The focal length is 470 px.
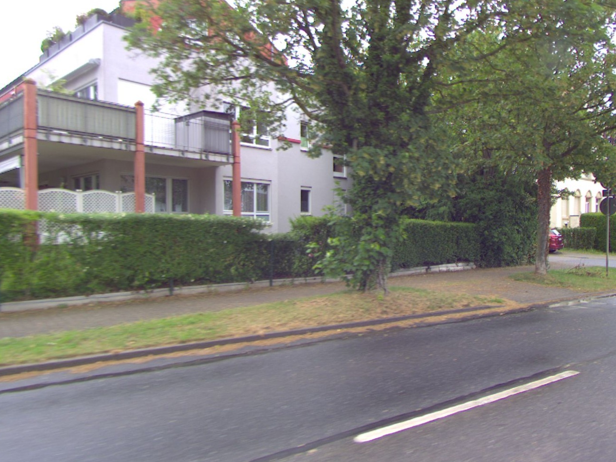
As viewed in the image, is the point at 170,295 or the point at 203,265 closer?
the point at 170,295

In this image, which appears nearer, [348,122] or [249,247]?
[348,122]

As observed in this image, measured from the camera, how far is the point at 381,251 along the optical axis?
9204mm

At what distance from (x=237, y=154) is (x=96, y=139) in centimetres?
447

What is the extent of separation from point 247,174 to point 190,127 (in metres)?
2.94

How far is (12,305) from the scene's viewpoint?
336 inches

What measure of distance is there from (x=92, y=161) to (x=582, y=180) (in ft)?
137

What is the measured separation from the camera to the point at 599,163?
12033 mm

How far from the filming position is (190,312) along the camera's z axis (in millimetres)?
7812

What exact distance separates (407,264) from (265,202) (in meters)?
6.09

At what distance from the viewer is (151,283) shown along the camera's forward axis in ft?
33.2

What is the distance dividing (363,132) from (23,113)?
26.6ft

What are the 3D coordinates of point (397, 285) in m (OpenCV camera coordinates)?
(2.01, 1.17, 10.29)

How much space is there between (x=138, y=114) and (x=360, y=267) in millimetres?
8034

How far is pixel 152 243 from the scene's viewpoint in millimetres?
10156

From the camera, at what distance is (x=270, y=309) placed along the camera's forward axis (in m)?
8.10

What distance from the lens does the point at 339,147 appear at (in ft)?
30.9

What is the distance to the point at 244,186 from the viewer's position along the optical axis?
17747mm

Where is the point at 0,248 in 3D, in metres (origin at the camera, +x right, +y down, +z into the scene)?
(-5.24, 0.29, 8.40)

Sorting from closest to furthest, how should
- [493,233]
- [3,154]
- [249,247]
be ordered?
[249,247] < [3,154] < [493,233]

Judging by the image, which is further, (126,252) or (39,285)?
(126,252)

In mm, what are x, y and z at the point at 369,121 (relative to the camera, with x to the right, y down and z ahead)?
(1238, -2090, 9194)

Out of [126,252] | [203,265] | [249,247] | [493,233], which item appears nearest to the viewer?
[126,252]
